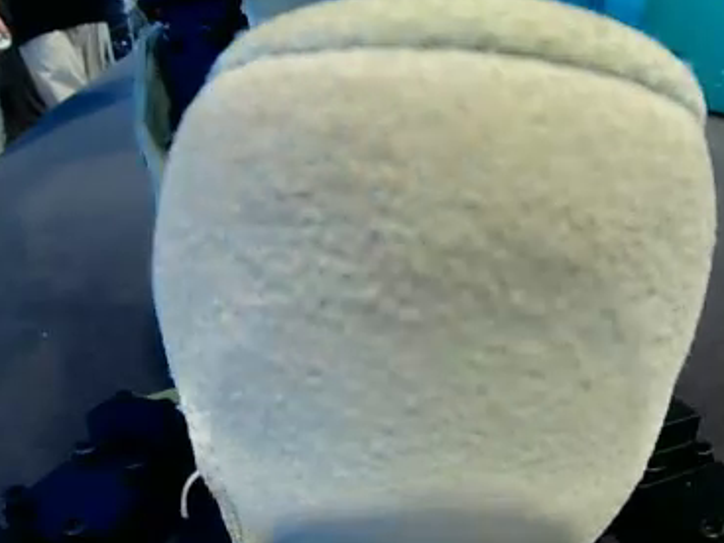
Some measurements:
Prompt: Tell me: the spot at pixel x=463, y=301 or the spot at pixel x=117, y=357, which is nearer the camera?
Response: spot at pixel x=463, y=301

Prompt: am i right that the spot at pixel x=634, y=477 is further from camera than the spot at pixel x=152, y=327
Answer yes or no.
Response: No.

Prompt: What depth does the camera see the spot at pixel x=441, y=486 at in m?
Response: 0.047

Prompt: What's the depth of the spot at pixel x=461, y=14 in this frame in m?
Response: 0.035

